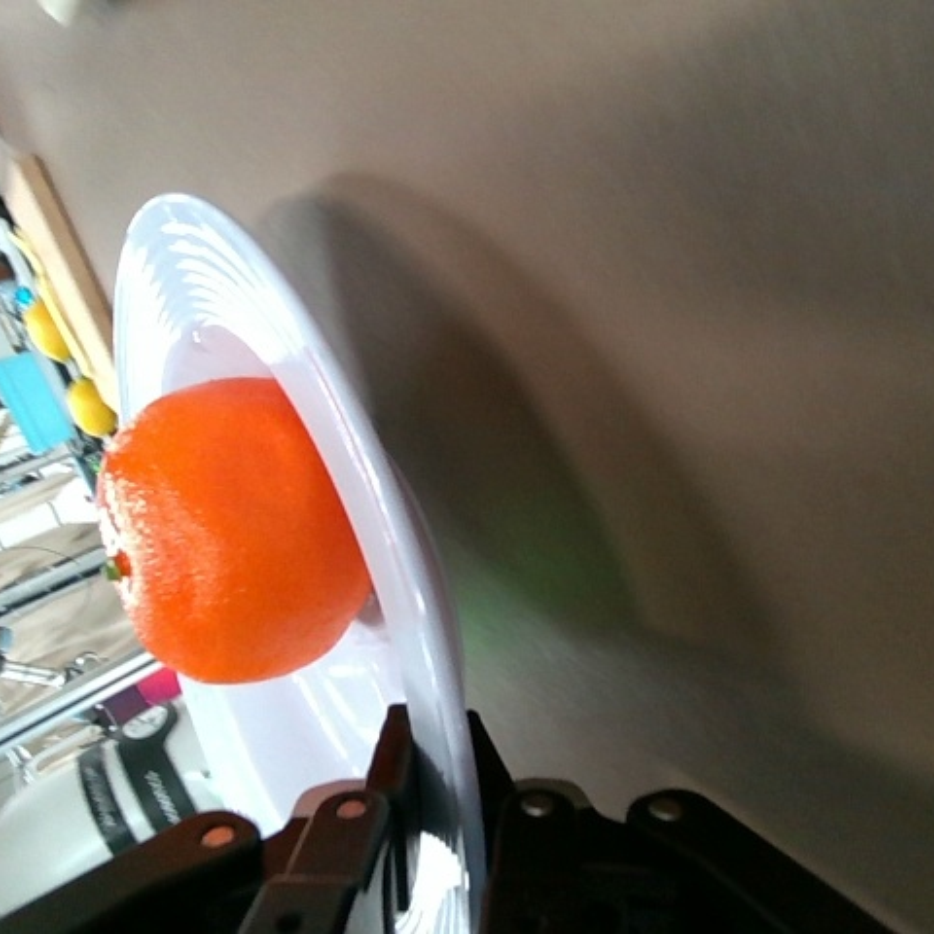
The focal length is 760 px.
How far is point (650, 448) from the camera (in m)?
0.120
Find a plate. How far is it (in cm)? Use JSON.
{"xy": [209, 310], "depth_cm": 18.3}
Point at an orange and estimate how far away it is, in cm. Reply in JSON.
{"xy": [236, 555], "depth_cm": 15.4}
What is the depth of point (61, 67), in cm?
37.6
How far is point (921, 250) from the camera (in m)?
0.073
